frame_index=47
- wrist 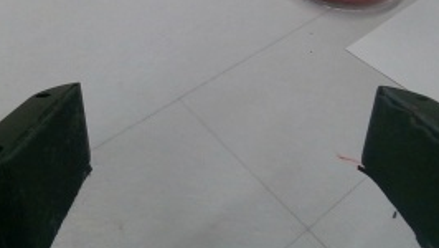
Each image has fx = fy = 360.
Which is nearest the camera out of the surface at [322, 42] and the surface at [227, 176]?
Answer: The surface at [227, 176] is in front.
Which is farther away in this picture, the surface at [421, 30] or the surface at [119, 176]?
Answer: The surface at [421, 30] is deeper.
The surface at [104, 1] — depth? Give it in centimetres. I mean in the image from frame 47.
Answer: The camera is 24.4 centimetres from the surface at [104, 1].
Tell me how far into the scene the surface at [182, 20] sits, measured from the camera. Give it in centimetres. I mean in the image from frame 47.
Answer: Maybe 23.1 centimetres.
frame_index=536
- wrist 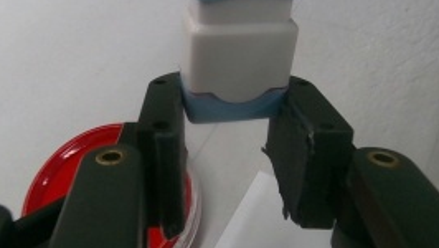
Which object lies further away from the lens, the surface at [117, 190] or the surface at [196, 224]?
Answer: The surface at [196, 224], I'd say.
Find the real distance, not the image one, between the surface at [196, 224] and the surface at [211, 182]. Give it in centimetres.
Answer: approx 2.1 centimetres
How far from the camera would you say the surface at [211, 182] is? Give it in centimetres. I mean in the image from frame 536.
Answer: Depth: 16.2 centimetres.
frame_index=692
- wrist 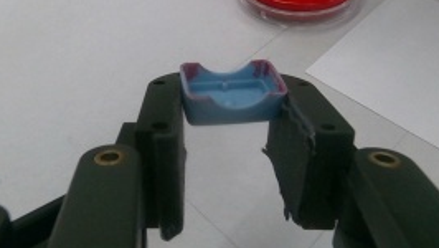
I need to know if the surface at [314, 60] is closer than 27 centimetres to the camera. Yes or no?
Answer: yes
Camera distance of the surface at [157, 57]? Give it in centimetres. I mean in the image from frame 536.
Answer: About 21.7 centimetres.
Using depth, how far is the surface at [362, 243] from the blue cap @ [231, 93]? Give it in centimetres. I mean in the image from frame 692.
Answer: They're about 4.3 centimetres apart.
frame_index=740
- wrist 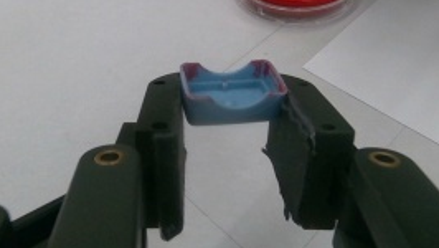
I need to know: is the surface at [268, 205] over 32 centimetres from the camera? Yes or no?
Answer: no
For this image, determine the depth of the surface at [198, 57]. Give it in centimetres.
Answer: I'd estimate 21.3 centimetres.
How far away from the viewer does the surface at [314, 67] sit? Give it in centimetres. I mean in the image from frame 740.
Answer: Roughly 20.4 centimetres from the viewpoint.
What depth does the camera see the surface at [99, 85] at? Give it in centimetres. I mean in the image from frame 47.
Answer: It's 19.6 centimetres away.
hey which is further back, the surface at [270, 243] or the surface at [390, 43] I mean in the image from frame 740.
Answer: The surface at [390, 43] is the farther one.
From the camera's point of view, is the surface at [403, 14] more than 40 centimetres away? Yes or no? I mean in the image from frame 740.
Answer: no
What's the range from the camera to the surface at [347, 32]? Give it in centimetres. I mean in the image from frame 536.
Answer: Maybe 20.4 centimetres.
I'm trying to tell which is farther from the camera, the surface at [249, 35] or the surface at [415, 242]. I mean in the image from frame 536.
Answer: The surface at [249, 35] is deeper.
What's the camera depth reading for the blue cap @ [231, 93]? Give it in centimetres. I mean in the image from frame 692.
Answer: Around 8.5 centimetres.
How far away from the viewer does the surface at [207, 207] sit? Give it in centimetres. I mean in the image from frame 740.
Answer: Approximately 15.4 centimetres.
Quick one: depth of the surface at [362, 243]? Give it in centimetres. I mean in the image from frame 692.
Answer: That's 7.4 centimetres.
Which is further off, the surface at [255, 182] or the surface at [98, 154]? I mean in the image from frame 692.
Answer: My answer is the surface at [255, 182].
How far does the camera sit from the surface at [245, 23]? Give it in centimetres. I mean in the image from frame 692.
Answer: The depth is 23.2 centimetres.
